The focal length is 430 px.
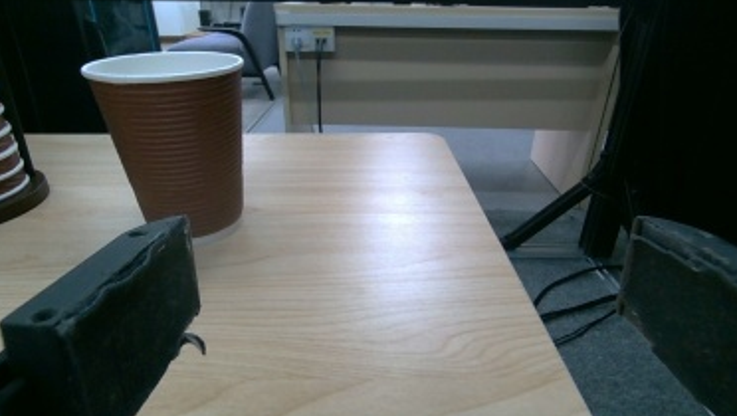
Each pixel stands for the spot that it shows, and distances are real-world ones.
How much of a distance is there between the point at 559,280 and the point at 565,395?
127.8 centimetres

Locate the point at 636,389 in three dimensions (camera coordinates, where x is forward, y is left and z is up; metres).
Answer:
(0.973, -0.613, -0.414)

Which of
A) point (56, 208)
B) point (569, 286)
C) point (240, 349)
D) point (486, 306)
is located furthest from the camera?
point (569, 286)

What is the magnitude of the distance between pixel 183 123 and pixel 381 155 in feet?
0.742

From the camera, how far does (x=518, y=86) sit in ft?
5.190

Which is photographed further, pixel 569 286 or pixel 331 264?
pixel 569 286

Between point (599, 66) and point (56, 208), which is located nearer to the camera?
point (56, 208)

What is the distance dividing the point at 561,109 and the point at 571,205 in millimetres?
444

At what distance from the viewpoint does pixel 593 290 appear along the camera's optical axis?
4.266 feet

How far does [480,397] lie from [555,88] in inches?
64.27

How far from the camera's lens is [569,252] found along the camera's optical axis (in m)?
1.465

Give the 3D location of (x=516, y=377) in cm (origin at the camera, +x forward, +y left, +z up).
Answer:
(18.6, -6.4, -7.3)

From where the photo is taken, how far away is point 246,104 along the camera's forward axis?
10.516ft

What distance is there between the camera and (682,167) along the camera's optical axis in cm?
113.3

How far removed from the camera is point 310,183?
36.8cm

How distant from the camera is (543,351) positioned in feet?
0.654

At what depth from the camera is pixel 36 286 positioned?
241mm

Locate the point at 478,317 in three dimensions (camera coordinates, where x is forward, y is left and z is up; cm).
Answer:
(22.0, -5.6, -5.6)

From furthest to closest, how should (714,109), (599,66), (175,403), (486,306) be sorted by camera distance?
1. (599,66)
2. (714,109)
3. (486,306)
4. (175,403)

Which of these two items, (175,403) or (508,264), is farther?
(508,264)

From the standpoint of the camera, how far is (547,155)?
79.76 inches

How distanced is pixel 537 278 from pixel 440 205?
1.146m

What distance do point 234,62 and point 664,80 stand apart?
122.4cm
